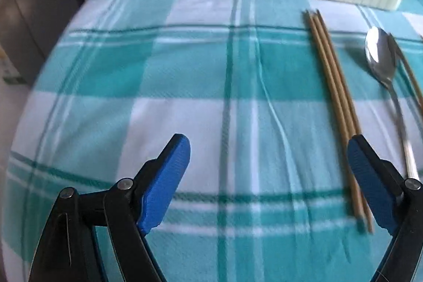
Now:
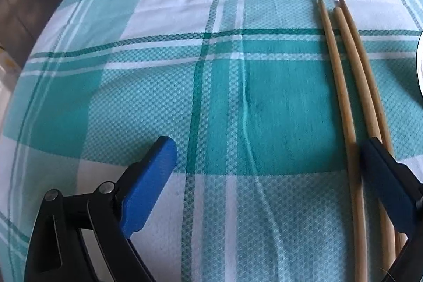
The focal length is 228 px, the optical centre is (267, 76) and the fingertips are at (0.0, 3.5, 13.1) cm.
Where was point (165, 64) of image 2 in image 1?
[205, 41]
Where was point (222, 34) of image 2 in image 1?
[242, 26]
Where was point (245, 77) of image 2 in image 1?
[259, 50]
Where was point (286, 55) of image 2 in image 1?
[284, 41]
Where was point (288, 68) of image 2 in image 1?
[285, 48]
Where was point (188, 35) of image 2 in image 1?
[219, 25]
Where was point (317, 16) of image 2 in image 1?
[304, 20]
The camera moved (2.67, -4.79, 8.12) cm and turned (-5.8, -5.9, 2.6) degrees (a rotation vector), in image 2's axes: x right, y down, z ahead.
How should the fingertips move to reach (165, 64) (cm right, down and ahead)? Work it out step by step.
In image 1: (205, 41)
Lens distortion: small
Corrected for the turn = (205, 41) rotated by (5.8, 5.9, -2.6) degrees = (227, 20)
Disparity in x = 227 - 165 = 62 px
Pixels from centre = 227 - 267 = -40 px
Depth = (focal length * move right - pixels from centre * move ahead) / disparity = (228 * 2.67 - (-40) * 8.12) / 62 = (608.76 - (-324.8)) / 62 = 933.56 / 62 = 15.1 cm
Right of the camera ~ -7.2 cm
Down from the camera ~ -0.8 cm
Offset = (right, down, depth) - fingertips = (-7.2, -0.8, 15.1) - (0.0, 3.5, 13.1) = (-7.2, -4.3, 2.0) cm
Would the fingertips close on that exact spot? no
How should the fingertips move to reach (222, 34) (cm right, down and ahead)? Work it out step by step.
In image 1: (242, 26)
Lens distortion: small
Corrected for the turn = (242, 26) rotated by (5.8, 5.9, -2.6) degrees = (262, 2)
Disparity in x = 262 - 222 = 40 px
Pixels from centre = 262 - 267 = -5 px
Depth = (focal length * move right - pixels from centre * move ahead) / disparity = (228 * 2.67 - (-5) * 8.12) / 40 = (608.76 - (-40.6)) / 40 = 649.36 / 40 = 16.2 cm
Right of the camera = (x - centre x) * depth / focal length = (222 - 267) * 16.2 / 228 = -3.2 cm
Down from the camera = (y - centre y) * depth / focal length = (34 - 76) * 16.2 / 228 = -3.0 cm
Offset = (right, down, depth) - fingertips = (-3.2, -3.0, 16.2) - (0.0, 3.5, 13.1) = (-3.2, -6.5, 3.1) cm
Would the fingertips close on that exact spot? no
